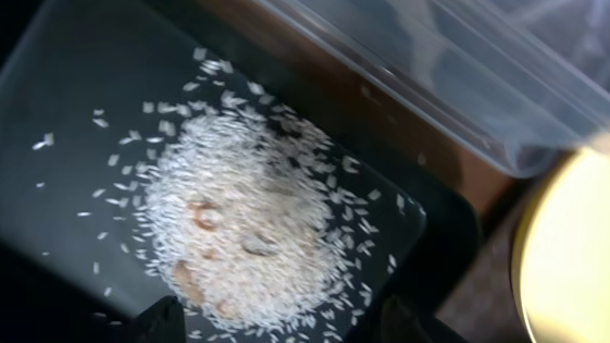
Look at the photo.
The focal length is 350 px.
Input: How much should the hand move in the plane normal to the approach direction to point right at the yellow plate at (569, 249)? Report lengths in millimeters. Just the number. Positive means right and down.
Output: +183, +60
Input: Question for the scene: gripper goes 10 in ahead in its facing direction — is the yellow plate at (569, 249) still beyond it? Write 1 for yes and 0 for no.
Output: 0
